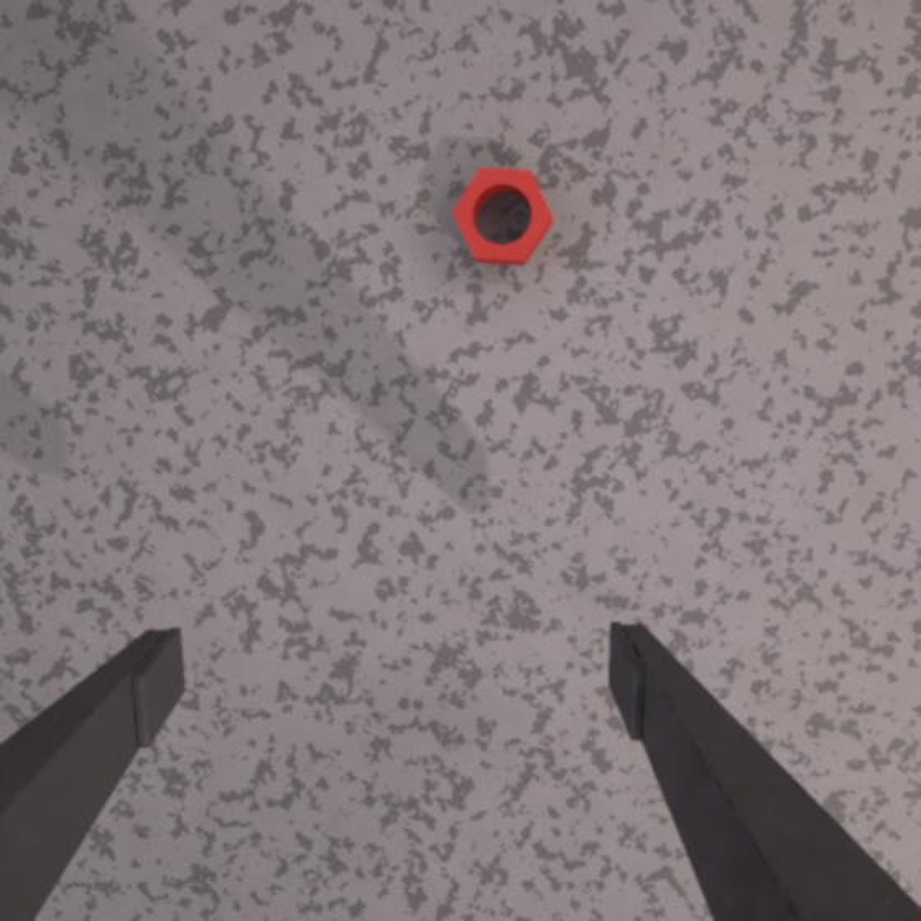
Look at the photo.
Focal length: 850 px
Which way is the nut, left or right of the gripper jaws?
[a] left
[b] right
b
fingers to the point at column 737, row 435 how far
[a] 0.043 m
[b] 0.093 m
b
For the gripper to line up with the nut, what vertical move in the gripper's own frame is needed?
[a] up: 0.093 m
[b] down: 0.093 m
a
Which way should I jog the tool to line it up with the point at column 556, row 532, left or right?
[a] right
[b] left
a
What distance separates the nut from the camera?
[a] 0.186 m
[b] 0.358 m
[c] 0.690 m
a
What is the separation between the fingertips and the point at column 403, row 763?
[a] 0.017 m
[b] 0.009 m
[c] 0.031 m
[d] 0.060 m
d
